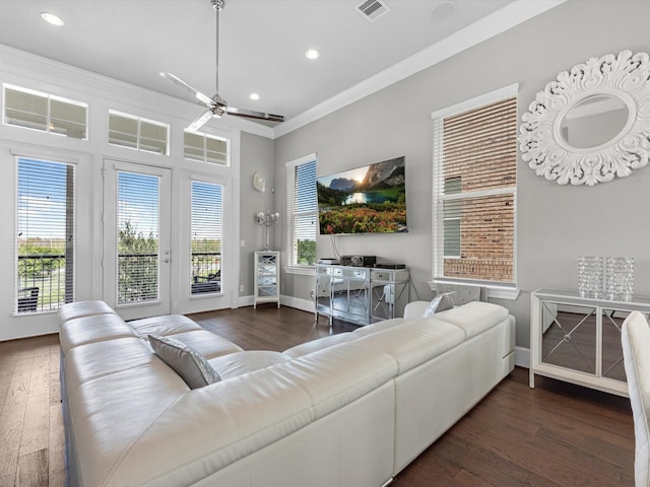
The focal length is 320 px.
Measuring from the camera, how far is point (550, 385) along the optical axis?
247cm

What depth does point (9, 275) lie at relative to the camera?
3.62 m

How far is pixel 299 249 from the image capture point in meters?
5.50

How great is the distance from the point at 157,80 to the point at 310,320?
12.6 feet

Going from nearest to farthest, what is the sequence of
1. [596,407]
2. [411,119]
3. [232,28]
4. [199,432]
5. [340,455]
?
1. [199,432]
2. [340,455]
3. [596,407]
4. [232,28]
5. [411,119]

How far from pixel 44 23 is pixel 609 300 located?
211 inches

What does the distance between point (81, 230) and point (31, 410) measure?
256 centimetres

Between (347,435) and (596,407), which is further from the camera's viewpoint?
(596,407)

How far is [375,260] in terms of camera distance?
13.3ft

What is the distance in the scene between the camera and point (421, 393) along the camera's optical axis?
1.51 meters

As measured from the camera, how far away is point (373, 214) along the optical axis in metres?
3.89

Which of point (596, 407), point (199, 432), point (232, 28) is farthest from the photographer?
point (232, 28)

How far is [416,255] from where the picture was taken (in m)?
3.64

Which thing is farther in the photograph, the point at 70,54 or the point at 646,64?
the point at 70,54

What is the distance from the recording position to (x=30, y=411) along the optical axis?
212cm

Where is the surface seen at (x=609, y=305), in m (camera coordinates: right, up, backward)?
(1.89, -0.41, -2.11)

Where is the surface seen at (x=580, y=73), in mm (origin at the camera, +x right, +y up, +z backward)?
(2009, 1338, -2502)

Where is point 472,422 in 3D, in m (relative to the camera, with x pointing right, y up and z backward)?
(0.91, -1.10, -1.96)

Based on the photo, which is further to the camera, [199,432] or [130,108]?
[130,108]

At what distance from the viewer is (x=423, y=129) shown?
3.59 meters

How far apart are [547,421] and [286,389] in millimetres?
1911

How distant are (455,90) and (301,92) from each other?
2.13m

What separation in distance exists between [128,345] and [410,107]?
359 cm
